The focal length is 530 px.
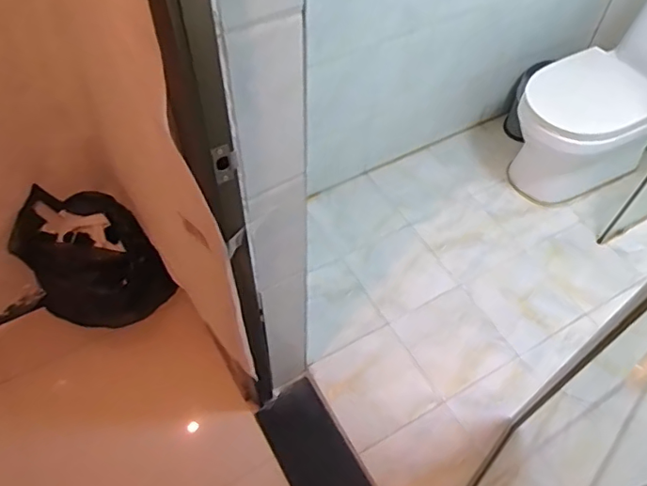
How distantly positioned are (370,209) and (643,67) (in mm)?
1151

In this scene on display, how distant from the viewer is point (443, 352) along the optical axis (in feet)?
5.929

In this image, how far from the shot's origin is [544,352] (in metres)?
1.710

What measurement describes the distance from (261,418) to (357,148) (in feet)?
3.501

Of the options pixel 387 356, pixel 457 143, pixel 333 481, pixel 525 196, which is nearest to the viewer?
pixel 333 481

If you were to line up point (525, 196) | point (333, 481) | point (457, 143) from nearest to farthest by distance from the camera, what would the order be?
point (333, 481) → point (525, 196) → point (457, 143)

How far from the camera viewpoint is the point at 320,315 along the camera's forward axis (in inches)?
72.40

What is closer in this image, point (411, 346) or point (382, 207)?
point (411, 346)

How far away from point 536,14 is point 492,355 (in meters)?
1.319

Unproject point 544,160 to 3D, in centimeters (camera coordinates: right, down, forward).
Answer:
(85.5, -32.1, 204.7)

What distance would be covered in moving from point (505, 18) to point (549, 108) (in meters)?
0.379

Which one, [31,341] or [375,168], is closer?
[31,341]

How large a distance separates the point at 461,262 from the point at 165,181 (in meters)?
1.140

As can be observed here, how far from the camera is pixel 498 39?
2046mm

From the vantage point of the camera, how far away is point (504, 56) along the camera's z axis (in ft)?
7.000

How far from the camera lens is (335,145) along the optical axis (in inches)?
78.29

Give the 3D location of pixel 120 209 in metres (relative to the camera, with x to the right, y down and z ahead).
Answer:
(-0.643, -0.107, 1.681)

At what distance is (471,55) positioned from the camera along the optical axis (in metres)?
2.040

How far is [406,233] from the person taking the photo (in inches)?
81.68

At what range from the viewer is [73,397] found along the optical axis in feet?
5.589

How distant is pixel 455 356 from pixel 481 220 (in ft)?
2.072

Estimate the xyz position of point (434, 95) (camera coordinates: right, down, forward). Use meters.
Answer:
(0.443, -0.586, 2.098)

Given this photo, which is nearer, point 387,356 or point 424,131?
point 387,356
